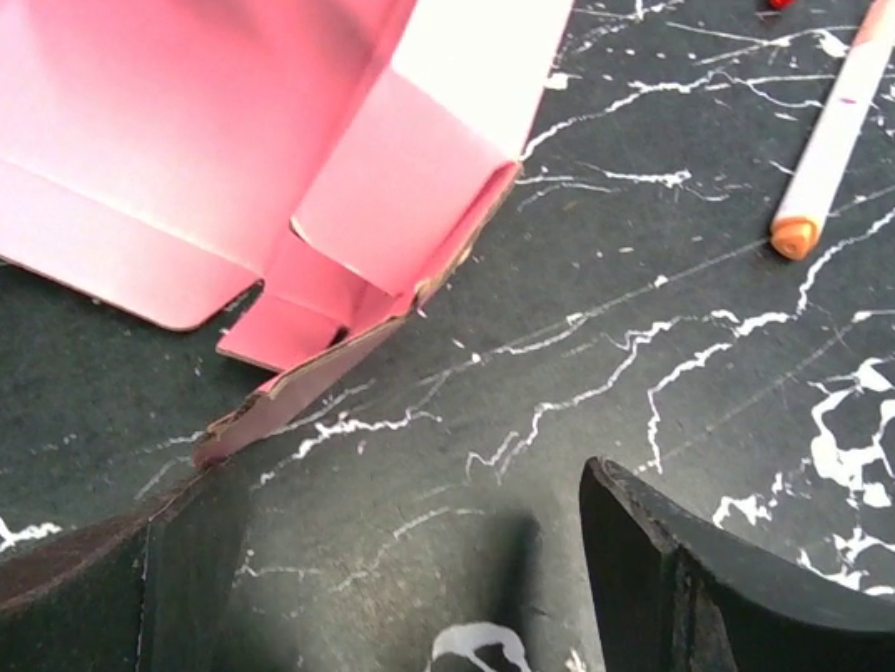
Q1. The paper box near [197, 137]: left or right of the hand? Reply in plain English.
A1. Left, as far as I can tell.

Q2. Looking at the gripper, is the orange-tipped marker near [797, 226] off to its left or its right? Reply in plain English.
A2. My answer: right.

Q3. Along the direction of approach, how far does the paper box near [197, 137] lie ahead of the tips? No need to be exact. Reply in plain English.
A3. Roughly 3 in ahead of the tips.

Q4. Along the gripper's forward direction, how far do the fingertips have left to the orange-tipped marker near [797, 226]? No need to be exact. Reply in plain English.
A4. 3 in forward.

